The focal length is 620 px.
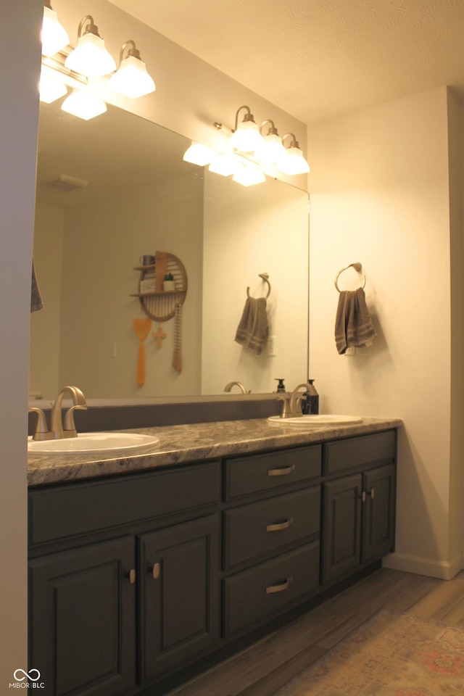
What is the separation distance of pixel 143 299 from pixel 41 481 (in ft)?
3.88

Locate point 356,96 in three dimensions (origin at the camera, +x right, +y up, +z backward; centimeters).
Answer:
(61, 123, -302)

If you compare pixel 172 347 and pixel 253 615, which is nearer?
pixel 253 615

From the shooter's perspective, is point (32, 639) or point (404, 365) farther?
point (404, 365)

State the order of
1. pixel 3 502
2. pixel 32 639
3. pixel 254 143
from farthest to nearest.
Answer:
pixel 254 143 → pixel 32 639 → pixel 3 502

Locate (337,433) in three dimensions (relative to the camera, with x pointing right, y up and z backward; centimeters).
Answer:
(43, -34, -250)

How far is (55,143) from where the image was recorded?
2146mm

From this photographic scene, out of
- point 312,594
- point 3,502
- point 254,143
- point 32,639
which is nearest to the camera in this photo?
point 3,502

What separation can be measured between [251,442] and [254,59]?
5.48ft

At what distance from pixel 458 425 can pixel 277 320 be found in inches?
39.9

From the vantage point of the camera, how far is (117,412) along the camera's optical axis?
231cm

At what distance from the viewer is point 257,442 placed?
2029 millimetres

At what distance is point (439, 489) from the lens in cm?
290

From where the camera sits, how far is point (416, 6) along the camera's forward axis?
227cm

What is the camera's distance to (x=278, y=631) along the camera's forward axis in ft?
7.38

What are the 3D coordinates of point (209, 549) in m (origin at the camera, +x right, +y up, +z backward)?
(-0.07, -0.60, -1.85)

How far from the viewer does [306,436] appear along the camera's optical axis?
2.29 metres

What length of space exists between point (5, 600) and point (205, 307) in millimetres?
1800

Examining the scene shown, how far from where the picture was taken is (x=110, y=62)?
6.90 ft

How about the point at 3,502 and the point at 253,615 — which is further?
the point at 253,615

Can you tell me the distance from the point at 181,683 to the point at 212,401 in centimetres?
118

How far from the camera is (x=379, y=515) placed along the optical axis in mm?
2859

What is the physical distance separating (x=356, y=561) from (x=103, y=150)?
197cm
